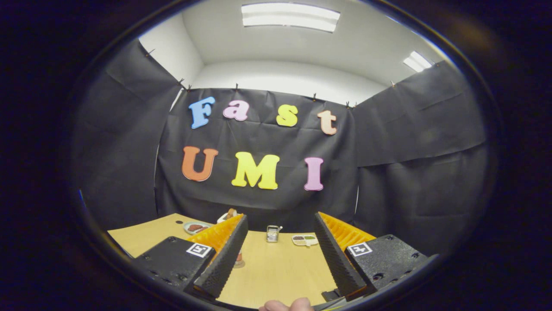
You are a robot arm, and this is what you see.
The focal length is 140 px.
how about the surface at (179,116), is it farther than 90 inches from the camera Nope
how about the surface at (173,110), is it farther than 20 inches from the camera Yep
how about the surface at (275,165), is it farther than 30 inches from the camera Yep
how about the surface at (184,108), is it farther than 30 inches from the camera Yep
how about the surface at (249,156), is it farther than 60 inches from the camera Nope
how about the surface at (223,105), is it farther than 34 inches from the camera Yep
